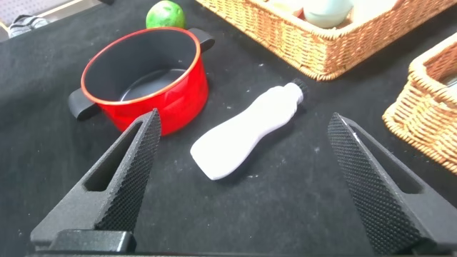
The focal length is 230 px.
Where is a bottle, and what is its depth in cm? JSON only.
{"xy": [245, 132], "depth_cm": 23.5}
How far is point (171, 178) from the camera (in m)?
0.251
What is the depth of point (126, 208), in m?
0.085
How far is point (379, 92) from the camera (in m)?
0.275
